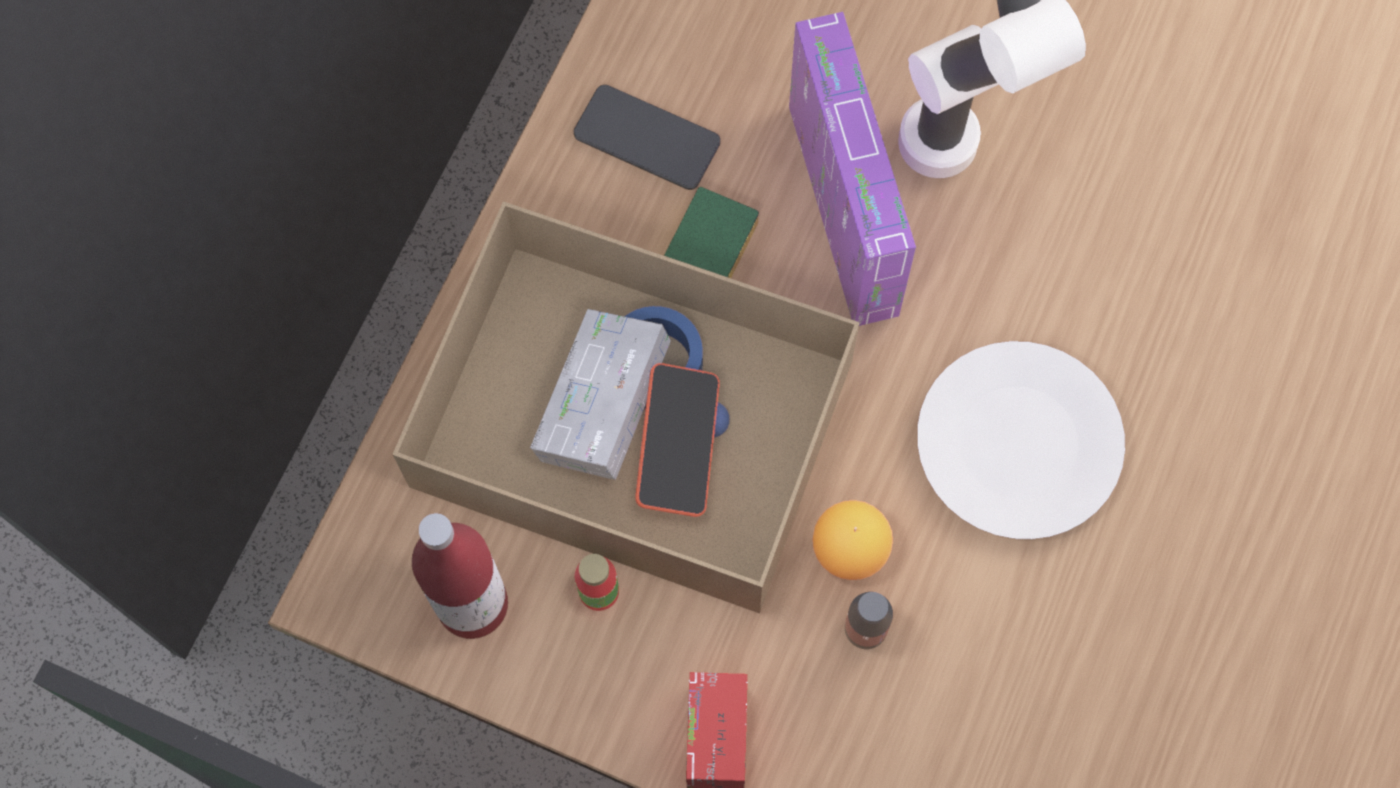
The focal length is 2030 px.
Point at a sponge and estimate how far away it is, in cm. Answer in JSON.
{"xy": [713, 233], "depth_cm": 223.9}
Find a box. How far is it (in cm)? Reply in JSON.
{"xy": [716, 730], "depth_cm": 202.2}
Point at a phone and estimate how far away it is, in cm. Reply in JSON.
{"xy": [677, 440], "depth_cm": 210.6}
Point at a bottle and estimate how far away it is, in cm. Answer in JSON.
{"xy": [597, 582], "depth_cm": 204.3}
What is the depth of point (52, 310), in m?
2.08
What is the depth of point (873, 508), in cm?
210.7
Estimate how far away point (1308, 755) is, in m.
2.08
